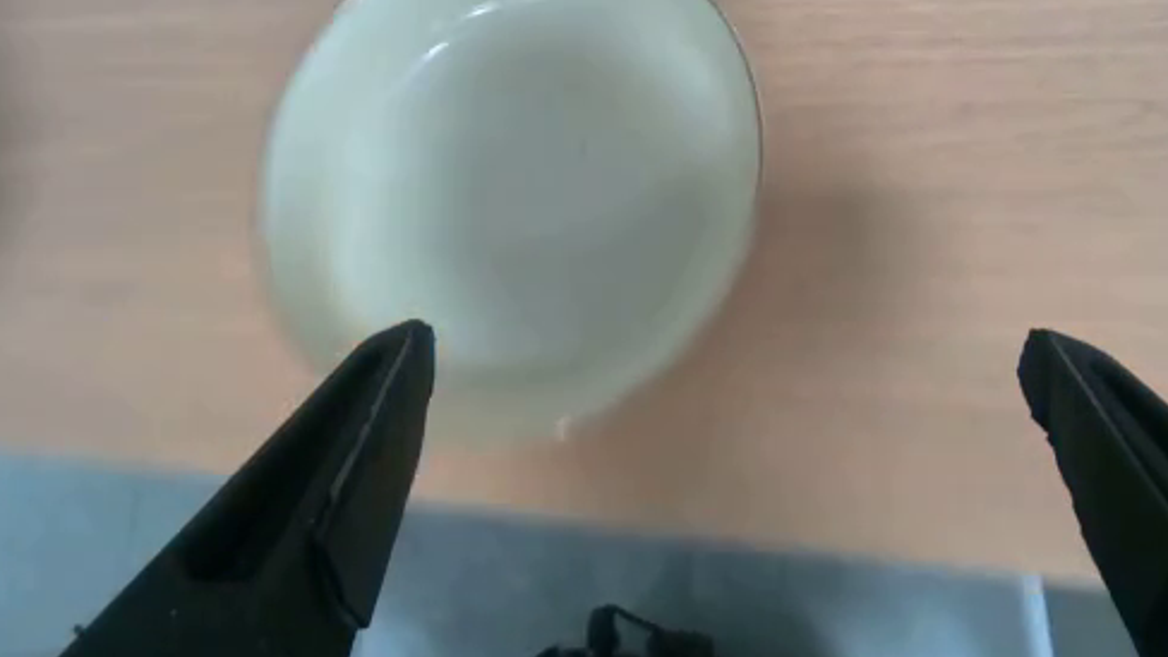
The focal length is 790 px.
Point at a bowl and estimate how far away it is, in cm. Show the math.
Position in the image: (579, 56)
Endpoints: (262, 190), (756, 190)
Span in the image = 756 − 262 = 494 px
Actual span ≈ 13.0 cm
Depth = focal length × actual span ÷ span in the image = 790 × 13.0 ÷ 494 = 20.8 cm
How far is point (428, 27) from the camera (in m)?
0.213
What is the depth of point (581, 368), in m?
0.188
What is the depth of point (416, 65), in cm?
21.0
